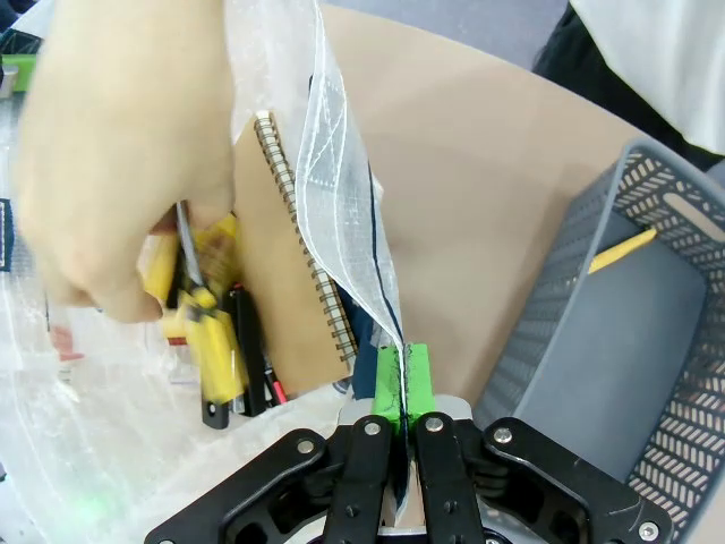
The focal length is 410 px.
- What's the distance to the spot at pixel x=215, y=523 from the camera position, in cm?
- 7.4cm
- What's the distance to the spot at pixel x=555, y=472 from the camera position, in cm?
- 8.5cm
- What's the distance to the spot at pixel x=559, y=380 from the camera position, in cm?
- 35.2cm
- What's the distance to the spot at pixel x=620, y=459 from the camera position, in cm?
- 33.9cm
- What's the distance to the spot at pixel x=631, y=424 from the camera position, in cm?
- 34.1cm
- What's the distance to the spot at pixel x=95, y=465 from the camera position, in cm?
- 36.4cm
